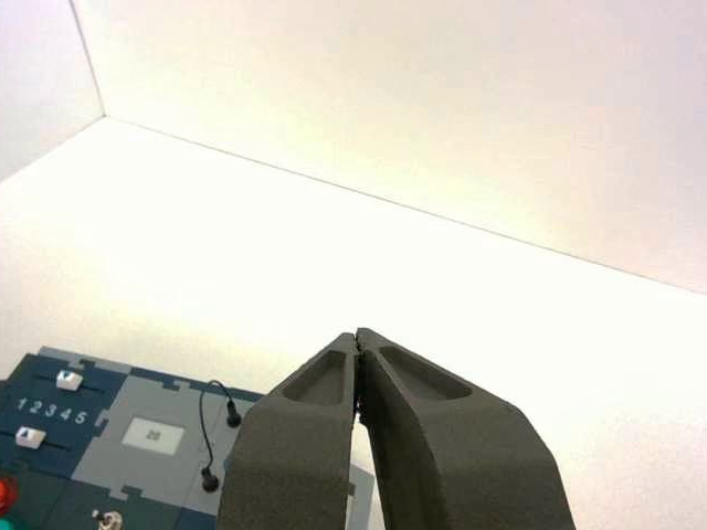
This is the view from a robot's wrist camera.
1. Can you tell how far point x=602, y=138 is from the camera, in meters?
0.619
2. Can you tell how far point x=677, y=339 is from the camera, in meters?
0.634
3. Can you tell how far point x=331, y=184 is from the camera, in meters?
0.819
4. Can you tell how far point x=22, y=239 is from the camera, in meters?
0.679
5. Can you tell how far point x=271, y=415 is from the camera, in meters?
0.080
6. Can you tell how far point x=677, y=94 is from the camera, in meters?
0.557
